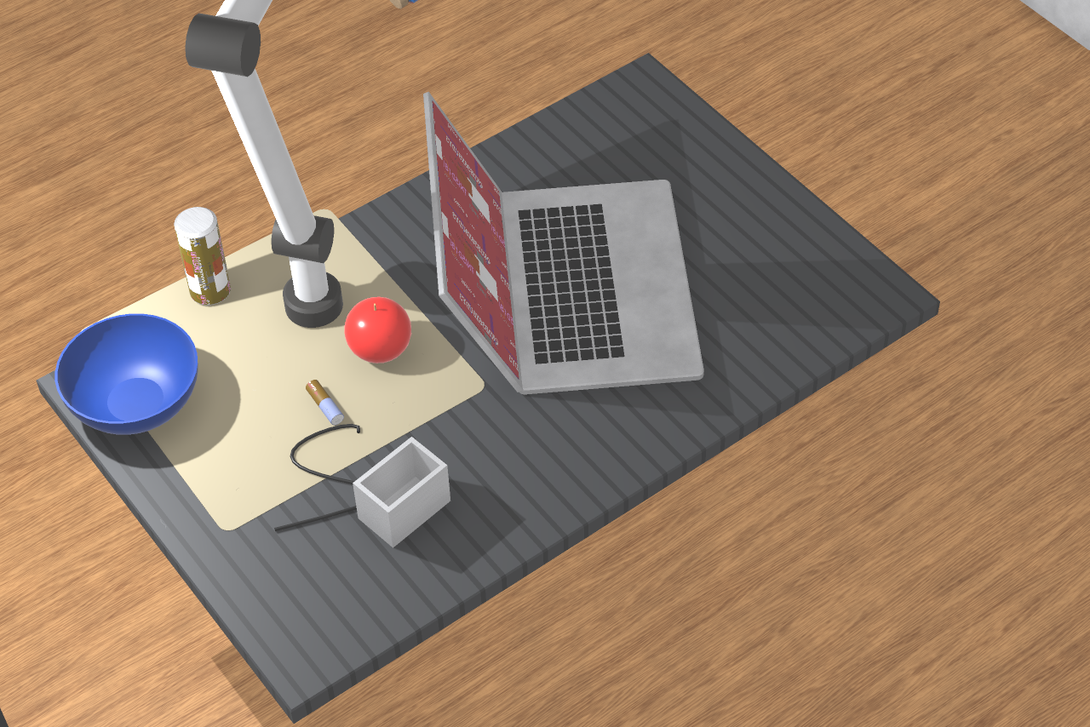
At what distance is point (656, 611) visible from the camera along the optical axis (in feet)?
10.21

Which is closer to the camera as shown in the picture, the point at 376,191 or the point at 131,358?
the point at 131,358

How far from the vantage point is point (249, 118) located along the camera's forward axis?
7.374 feet

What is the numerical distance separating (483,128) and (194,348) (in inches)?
53.66

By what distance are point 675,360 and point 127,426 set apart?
2.201 ft

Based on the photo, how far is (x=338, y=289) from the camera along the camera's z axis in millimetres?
2618

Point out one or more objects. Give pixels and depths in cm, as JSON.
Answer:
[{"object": "bin", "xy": [402, 491], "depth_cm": 245.4}]

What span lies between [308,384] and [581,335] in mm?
344

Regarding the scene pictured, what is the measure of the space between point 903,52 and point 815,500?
3.474 feet

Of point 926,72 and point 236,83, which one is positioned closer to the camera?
point 236,83

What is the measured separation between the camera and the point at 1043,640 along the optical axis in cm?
306.6

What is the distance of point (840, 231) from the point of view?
2.71 m

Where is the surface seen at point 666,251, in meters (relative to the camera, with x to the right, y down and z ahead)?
(0.157, -0.145, 2.678)

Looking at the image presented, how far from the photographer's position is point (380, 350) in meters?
2.54

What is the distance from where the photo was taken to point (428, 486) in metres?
2.39

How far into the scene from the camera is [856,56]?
12.730 ft

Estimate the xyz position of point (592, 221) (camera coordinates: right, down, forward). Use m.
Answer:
(0.062, -0.186, 2.713)
